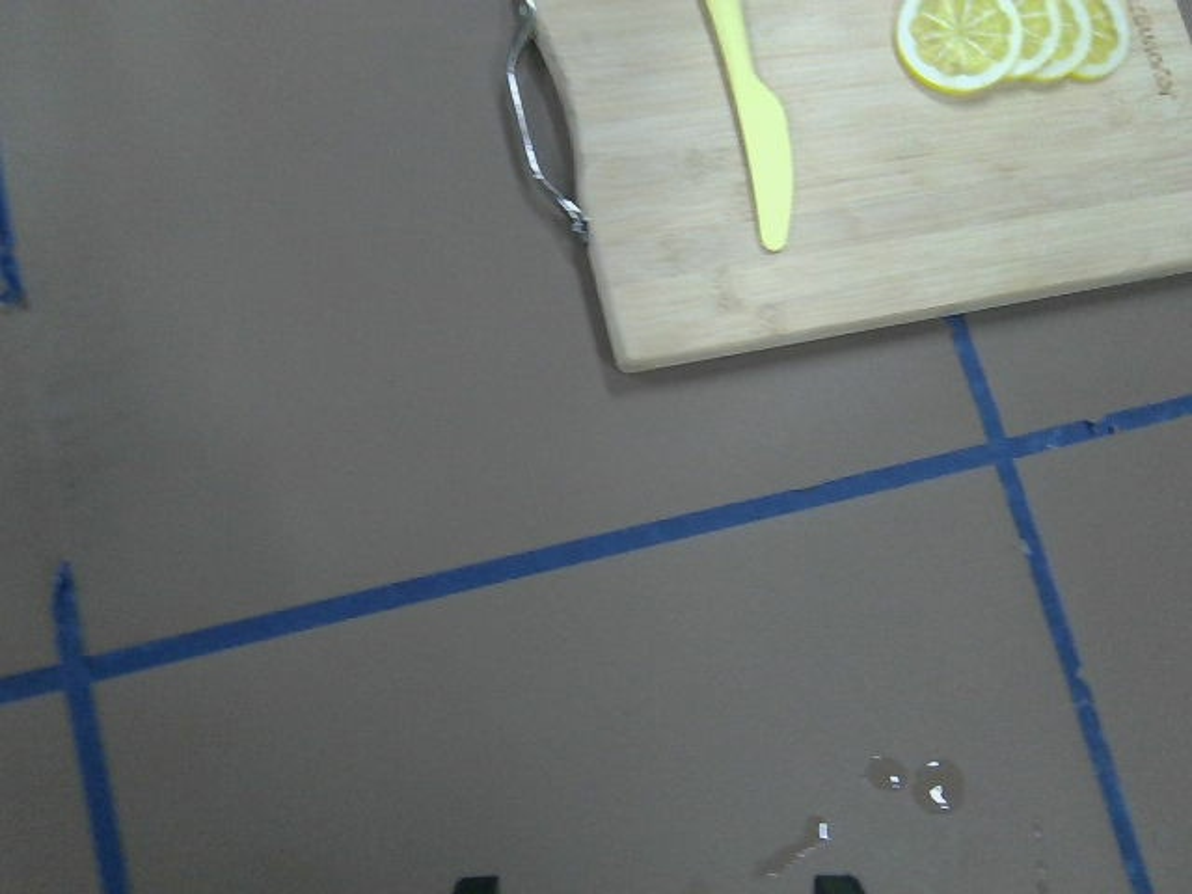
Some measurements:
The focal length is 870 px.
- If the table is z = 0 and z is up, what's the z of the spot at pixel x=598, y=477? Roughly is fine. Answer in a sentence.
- It's 0 cm up.
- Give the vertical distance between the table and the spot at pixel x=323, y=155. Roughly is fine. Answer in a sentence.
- Its height is 0 cm.
